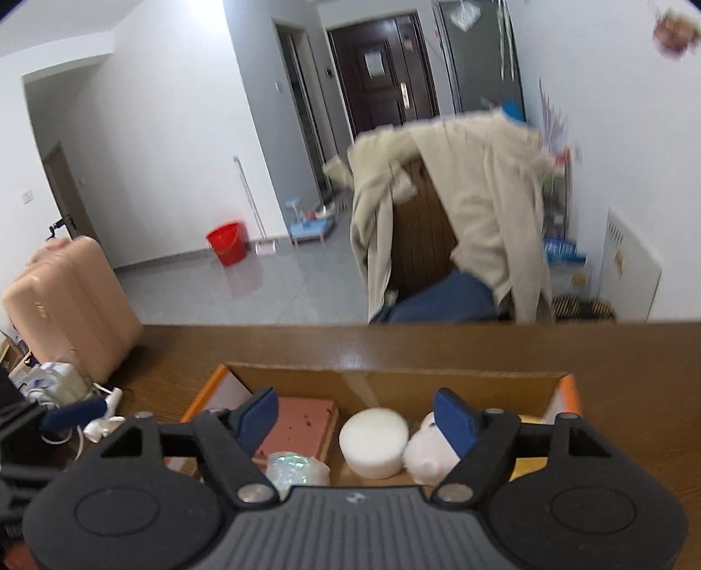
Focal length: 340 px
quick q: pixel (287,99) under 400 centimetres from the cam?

yes

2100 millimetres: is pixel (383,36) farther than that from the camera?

yes

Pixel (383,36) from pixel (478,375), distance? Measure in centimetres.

It comes to 452.7 centimetres.

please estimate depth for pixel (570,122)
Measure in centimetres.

121.4 centimetres from the camera.

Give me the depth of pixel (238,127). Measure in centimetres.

I'd estimate 234.7 centimetres.

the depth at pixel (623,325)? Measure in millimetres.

Pixel (623,325) sits about 324 millimetres away.

